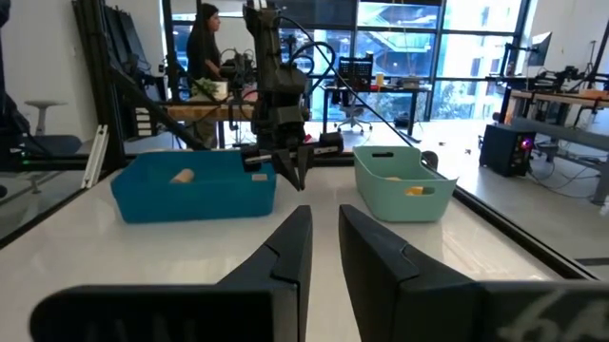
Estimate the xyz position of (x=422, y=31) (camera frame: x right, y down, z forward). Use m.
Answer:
(1.703, -1.943, 4.394)

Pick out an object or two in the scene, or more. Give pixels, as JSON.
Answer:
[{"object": "person", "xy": [205, 47]}]

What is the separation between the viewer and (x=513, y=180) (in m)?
3.067

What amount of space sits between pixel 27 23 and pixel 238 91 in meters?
2.443

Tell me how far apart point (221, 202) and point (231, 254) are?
0.334 ft

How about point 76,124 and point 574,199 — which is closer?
point 574,199

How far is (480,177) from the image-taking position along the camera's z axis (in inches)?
122.89

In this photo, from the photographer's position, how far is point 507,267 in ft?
1.285

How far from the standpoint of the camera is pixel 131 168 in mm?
533

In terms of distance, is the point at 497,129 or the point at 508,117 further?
the point at 508,117

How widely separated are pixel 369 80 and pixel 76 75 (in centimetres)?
330.2

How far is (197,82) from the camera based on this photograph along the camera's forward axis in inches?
75.24

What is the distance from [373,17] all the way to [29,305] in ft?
15.535

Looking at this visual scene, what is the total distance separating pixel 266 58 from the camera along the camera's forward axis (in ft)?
2.121

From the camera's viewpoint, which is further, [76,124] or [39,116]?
[76,124]

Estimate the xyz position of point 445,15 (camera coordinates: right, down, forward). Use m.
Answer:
(2.025, -2.170, 4.378)

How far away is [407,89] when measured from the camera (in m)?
4.102

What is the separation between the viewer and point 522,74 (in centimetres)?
359.9
